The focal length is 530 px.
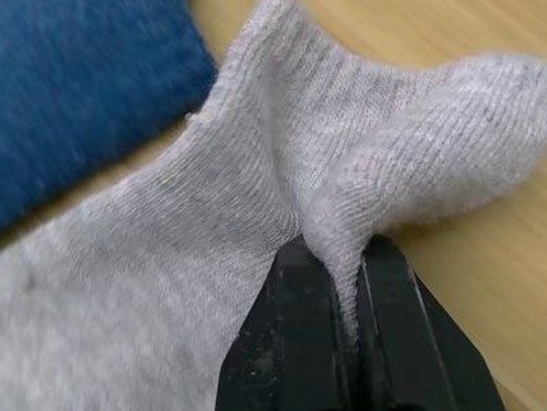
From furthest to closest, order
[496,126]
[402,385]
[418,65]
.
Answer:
[418,65] → [496,126] → [402,385]

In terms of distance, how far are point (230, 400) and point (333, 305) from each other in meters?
0.019

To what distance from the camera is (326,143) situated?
0.099m

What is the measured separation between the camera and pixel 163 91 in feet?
0.351

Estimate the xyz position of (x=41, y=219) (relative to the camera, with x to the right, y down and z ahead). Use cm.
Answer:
(-4.5, 0.3, 10.4)

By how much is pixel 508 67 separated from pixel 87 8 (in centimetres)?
8.2

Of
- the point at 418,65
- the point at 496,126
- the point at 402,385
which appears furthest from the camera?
the point at 418,65

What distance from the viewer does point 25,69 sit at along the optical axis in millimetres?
101

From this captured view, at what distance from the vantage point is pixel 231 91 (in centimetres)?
9.2

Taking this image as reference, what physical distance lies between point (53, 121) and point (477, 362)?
8.4 centimetres

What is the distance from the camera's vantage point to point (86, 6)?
0.106 meters

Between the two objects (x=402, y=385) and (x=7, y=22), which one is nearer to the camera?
(x=402, y=385)

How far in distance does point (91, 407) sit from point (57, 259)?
2.5 centimetres

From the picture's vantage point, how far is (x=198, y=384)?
0.087 m

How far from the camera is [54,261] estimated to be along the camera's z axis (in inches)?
3.57

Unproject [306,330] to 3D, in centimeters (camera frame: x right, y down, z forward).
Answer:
(0.4, 1.6, 6.8)

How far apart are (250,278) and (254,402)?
3.4 cm

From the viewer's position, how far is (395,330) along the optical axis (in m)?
0.068

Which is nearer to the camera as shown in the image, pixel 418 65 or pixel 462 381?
pixel 462 381

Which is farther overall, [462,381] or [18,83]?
[18,83]

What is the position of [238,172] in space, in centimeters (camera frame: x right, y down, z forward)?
(-0.6, -0.6, 9.3)

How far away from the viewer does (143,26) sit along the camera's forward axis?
0.108m

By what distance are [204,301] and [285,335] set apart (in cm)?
2.7
